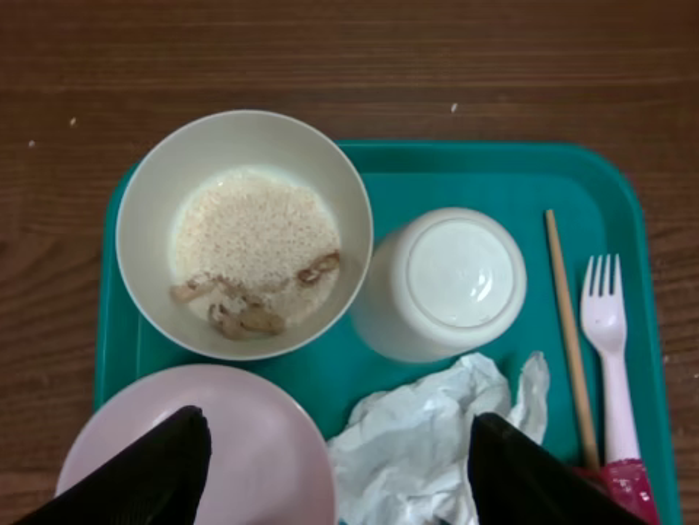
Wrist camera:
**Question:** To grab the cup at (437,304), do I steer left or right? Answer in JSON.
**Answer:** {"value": "right"}

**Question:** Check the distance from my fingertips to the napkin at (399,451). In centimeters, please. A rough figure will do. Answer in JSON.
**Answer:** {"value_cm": 16}

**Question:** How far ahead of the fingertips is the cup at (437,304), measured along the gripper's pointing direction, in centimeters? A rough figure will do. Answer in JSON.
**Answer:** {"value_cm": 9}

